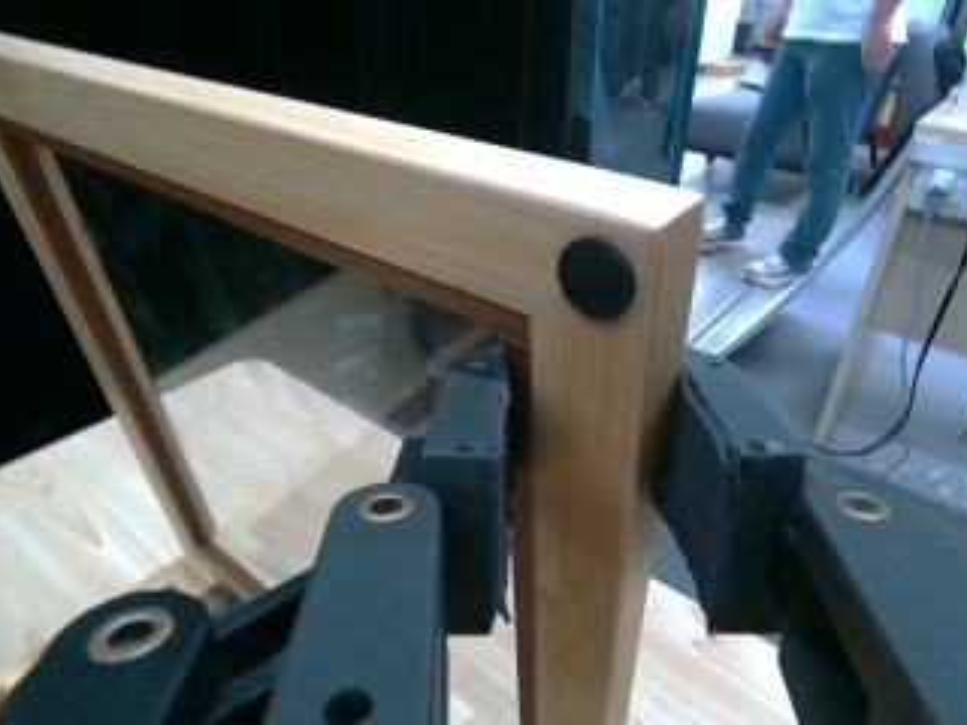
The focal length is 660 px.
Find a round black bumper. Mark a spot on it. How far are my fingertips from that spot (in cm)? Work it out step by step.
Where the fingertips would meet: at (585, 400), depth ≈ 11.2 cm
Round black bumper: at (596, 279), depth ≈ 7.8 cm
Ahead = object depth - fingertip depth = 7.8 - 11.2 = -3.4 cm
Right of the fingertips ≈ -0.1 cm
Down from the fingertips ≈ -1.6 cm
Total distance = sqrt(ahead^2 + right^2 + down^2) = sqrt((-3.4)^2 + (-0.1)^2 + (-1.6)^2) = 3.8 cm
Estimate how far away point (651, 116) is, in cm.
166.7
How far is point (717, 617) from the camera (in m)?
0.080
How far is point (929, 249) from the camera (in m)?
1.241
